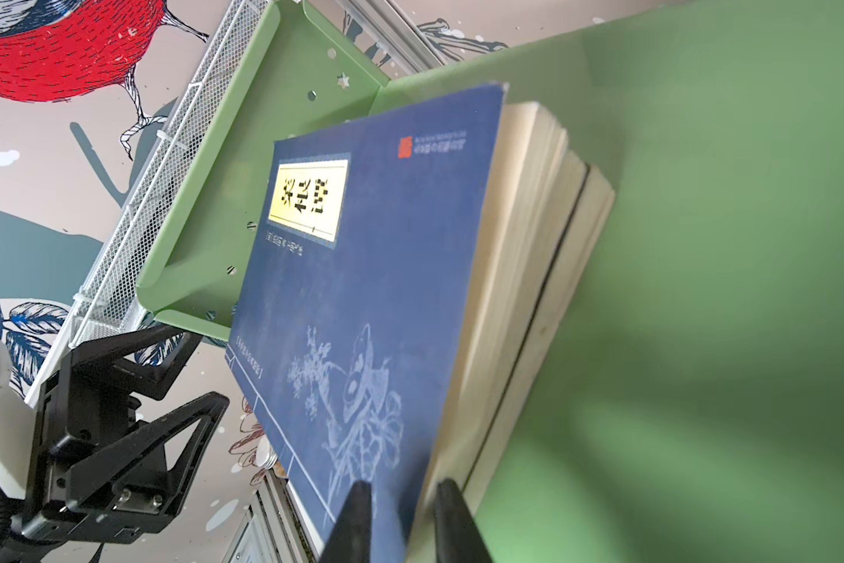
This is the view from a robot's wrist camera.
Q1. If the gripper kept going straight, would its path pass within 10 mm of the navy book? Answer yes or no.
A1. no

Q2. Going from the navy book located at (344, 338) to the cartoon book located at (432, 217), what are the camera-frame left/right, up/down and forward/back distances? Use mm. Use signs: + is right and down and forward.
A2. [27, -34, -30]

